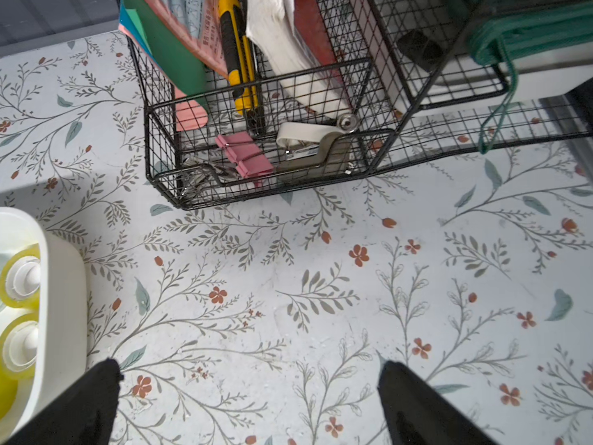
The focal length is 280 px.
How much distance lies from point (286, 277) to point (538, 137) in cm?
26.7

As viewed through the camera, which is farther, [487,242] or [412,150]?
[412,150]

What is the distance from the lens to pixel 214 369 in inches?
8.72

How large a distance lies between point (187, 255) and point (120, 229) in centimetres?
7.4

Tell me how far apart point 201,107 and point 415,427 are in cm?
27.6

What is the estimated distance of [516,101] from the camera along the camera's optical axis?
294mm

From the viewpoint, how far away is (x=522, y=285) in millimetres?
260

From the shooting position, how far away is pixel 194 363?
0.727 ft

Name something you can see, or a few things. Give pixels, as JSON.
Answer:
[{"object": "black wire organiser", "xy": [255, 183]}]

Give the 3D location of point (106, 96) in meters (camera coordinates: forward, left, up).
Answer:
(0.291, 0.222, 0.137)

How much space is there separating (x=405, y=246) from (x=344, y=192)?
0.229 feet

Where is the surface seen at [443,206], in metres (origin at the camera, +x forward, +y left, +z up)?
(0.276, -0.130, 0.013)

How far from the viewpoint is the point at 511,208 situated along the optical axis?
0.918ft

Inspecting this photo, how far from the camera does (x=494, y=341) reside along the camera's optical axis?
0.24 meters

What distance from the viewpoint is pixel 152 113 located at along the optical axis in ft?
0.69

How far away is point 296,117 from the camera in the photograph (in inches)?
11.46

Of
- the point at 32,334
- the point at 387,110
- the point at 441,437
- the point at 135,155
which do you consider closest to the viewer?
the point at 441,437

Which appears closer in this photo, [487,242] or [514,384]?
[514,384]
